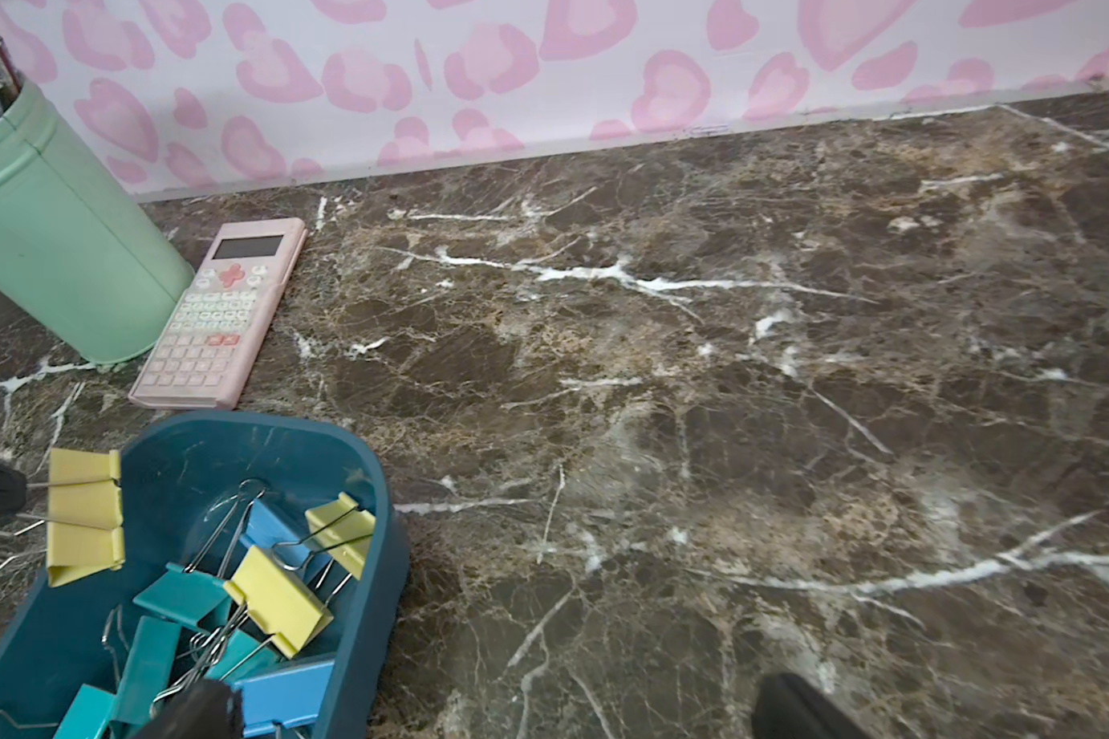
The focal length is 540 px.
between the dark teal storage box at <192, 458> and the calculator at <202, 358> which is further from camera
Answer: the calculator
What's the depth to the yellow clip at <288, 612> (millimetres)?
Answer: 265 mm
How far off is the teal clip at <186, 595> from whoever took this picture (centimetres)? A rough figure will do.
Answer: 28 cm
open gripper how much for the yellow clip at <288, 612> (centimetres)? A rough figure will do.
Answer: 3 cm
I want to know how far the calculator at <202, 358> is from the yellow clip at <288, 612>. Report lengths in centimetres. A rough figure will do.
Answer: 20 cm
